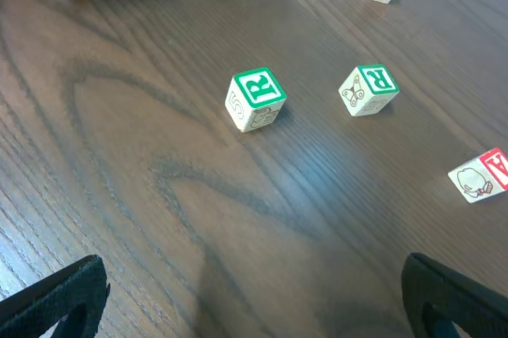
Compared with the fingertips, the white cube at (487, 175) sits off to the side by 181 millimeters to the right.
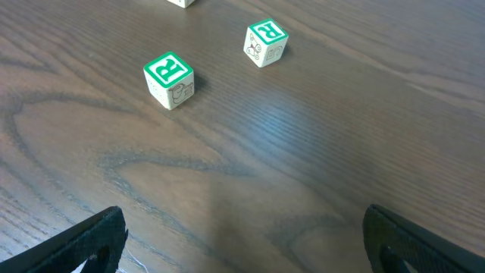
Compared with the fingertips, the cube at (169, 74) sits off to the side by 57 millimeters to the left.
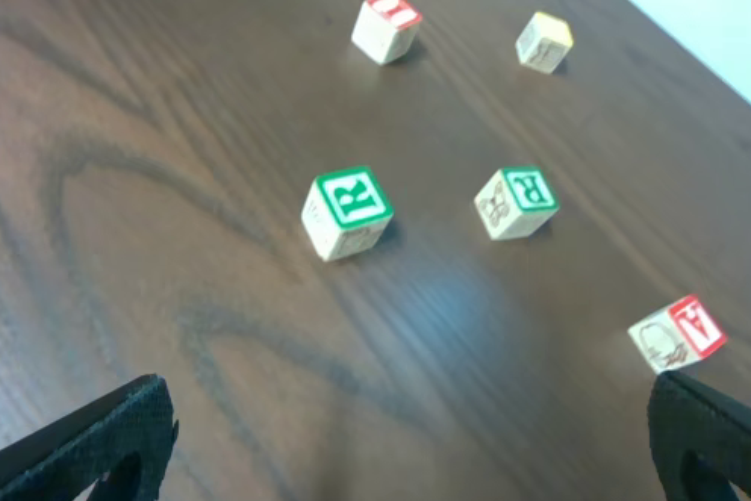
Compared with the fingertips, the white cube at (388, 18) sits off to the side by 11 millimeters to the left.
